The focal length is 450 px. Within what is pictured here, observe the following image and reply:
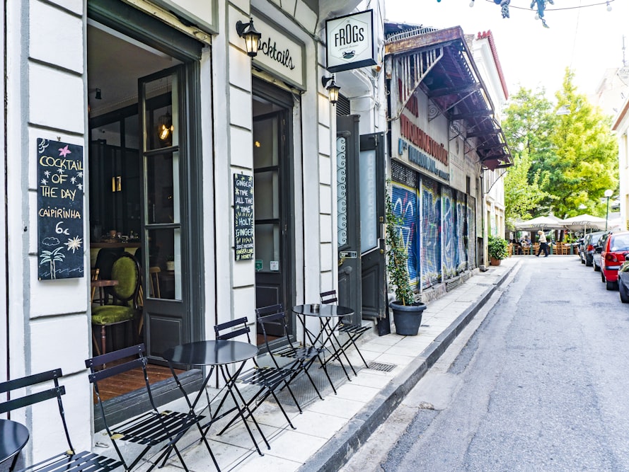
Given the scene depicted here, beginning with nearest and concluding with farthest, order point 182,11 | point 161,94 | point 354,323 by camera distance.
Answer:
point 182,11
point 161,94
point 354,323

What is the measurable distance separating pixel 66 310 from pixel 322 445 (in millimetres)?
2106

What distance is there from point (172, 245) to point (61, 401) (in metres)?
2.23

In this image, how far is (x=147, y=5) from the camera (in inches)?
145

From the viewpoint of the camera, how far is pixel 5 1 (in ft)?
8.56

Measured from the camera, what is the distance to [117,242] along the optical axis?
5.83 metres

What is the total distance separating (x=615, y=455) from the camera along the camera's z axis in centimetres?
347

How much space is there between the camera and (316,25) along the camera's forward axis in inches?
246

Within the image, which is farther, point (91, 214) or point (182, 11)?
point (91, 214)

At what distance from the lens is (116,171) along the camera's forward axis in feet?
24.4

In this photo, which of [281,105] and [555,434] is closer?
[555,434]

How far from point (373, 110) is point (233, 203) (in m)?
4.57

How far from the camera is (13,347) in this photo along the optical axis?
2.59 m

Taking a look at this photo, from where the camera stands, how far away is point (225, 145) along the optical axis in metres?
4.37

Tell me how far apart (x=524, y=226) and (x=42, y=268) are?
113 ft

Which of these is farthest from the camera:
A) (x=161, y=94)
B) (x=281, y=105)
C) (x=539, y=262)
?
(x=539, y=262)

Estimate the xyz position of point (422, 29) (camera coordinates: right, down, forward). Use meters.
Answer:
(2.14, -4.12, 9.00)

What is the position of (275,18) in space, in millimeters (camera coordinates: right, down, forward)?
(-470, -2611, 5375)

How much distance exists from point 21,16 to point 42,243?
139 centimetres

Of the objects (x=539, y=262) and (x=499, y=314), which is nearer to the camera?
(x=499, y=314)

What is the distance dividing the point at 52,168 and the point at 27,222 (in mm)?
380

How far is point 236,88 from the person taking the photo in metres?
4.56

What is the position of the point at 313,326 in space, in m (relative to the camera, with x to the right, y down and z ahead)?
(-0.02, 1.24, 6.15)
